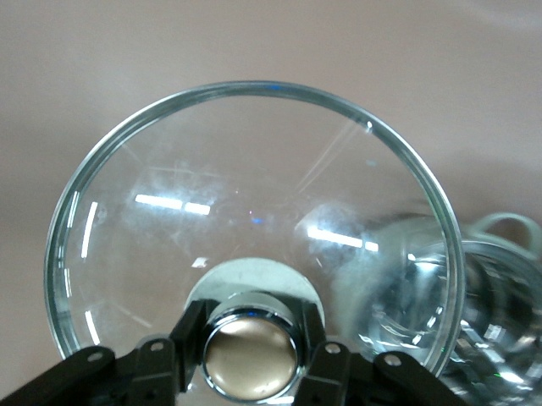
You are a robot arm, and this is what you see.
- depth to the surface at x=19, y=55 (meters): 0.482
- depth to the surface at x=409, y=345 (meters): 0.220
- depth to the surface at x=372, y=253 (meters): 0.234
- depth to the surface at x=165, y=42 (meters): 0.464
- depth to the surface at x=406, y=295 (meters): 0.222
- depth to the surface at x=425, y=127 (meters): 0.456
